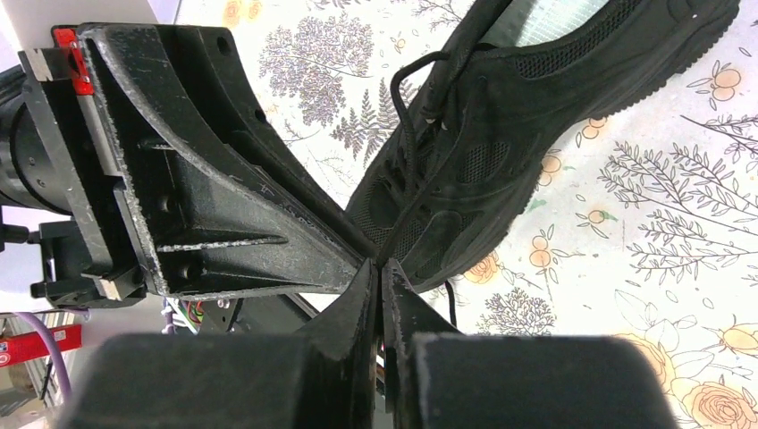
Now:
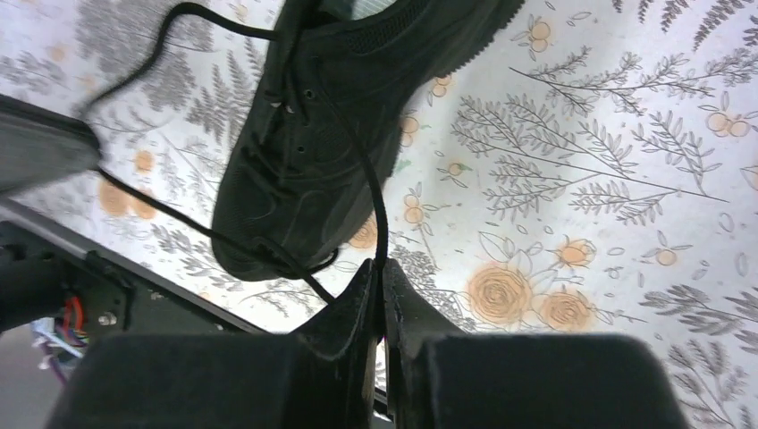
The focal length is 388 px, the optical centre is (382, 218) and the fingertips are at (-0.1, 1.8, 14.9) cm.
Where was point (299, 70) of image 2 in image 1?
[463, 88]
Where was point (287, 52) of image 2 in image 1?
[457, 69]
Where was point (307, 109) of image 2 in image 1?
[462, 127]
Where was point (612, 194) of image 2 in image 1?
out of view
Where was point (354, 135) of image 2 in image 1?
[501, 160]
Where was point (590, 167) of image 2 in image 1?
out of view
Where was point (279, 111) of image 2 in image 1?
[431, 127]
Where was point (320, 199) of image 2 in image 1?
[451, 221]
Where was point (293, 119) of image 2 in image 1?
[446, 136]
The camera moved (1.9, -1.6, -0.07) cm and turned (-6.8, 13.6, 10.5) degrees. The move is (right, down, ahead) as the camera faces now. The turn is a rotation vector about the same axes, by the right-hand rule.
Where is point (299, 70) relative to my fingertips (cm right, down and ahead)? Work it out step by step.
In image 1: (463, 88)
Lens distortion: small
With the camera's turn undone = (463, 88) rotated by (6.8, -13.6, -10.5) degrees = (342, 32)
Shift in x = 342 - 299 = 43 px
Pixels from centre = 342 - 382 = -40 px
Depth = (focal length * move right - pixels from centre * move ahead) / shift = (388 * 1.9 - (-40) * (-0.07)) / 43 = (737.2 - 2.8) / 43 = 734.4 / 43 = 17.1 cm
Right of the camera = (x - centre x) * depth / focal length = (299 - 382) * 17.1 / 388 = -3.7 cm
Down from the camera = (y - centre y) * depth / focal length = (70 - 218) * 17.1 / 388 = -6.5 cm
Offset = (right, down, depth) - fingertips = (-3.7, -6.5, 17.1) - (-0.1, 1.8, 14.9) = (-3.6, -8.3, 2.2) cm
Between the fingers? no
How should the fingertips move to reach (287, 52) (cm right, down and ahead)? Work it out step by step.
In image 1: (457, 69)
Lens distortion: small
With the camera's turn undone = (457, 69) rotated by (6.8, -13.6, -10.5) degrees = (332, 12)
Shift in x = 332 - 287 = 45 px
Pixels from centre = 332 - 382 = -50 px
Depth = (focal length * move right - pixels from centre * move ahead) / shift = (388 * 1.9 - (-50) * (-0.07)) / 45 = (737.2 - 3.5) / 45 = 733.7 / 45 = 16.3 cm
Right of the camera = (x - centre x) * depth / focal length = (287 - 382) * 16.3 / 388 = -4.0 cm
Down from the camera = (y - centre y) * depth / focal length = (52 - 218) * 16.3 / 388 = -7.0 cm
Offset = (right, down, depth) - fingertips = (-4.0, -7.0, 16.3) - (-0.1, 1.8, 14.9) = (-3.9, -8.8, 1.4) cm
Between the fingers? no
